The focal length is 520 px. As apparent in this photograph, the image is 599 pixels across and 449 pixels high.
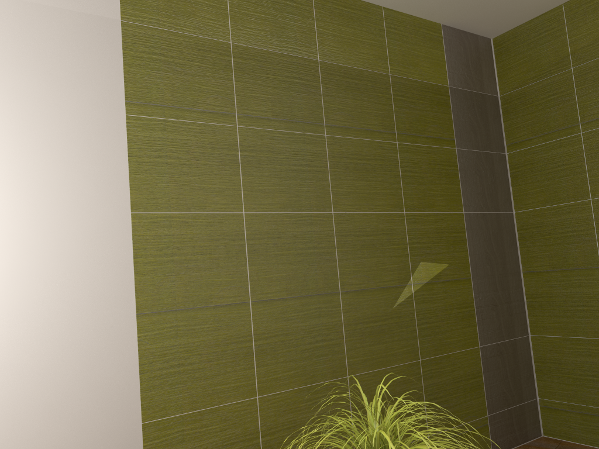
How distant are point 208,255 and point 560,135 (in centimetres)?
240

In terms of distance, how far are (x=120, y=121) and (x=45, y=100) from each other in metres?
0.29

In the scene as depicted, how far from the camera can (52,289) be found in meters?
1.93

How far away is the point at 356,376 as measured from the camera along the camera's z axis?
8.69 feet

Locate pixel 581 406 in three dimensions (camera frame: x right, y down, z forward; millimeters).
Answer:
(1749, 1125, 3214)

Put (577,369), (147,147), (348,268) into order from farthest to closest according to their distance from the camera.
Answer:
(577,369), (348,268), (147,147)

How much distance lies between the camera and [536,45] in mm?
3431

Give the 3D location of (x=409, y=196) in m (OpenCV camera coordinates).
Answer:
(0.65, -0.17, 3.03)

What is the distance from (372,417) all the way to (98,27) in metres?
1.85

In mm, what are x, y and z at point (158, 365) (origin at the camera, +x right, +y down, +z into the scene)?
(-573, 573, 2105)

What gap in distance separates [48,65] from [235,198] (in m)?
0.93

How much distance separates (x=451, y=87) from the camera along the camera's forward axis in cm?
339

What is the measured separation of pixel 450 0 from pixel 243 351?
7.81 feet

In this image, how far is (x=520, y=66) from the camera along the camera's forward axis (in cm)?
352

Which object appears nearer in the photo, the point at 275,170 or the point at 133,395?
the point at 133,395

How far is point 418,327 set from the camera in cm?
293

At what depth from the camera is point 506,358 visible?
3.33 m

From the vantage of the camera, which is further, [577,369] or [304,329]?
[577,369]

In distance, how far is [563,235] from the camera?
3294 millimetres

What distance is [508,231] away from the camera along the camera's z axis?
11.5 feet

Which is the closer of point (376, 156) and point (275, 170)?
point (275, 170)

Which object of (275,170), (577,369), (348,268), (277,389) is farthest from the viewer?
(577,369)

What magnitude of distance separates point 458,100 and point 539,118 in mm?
549
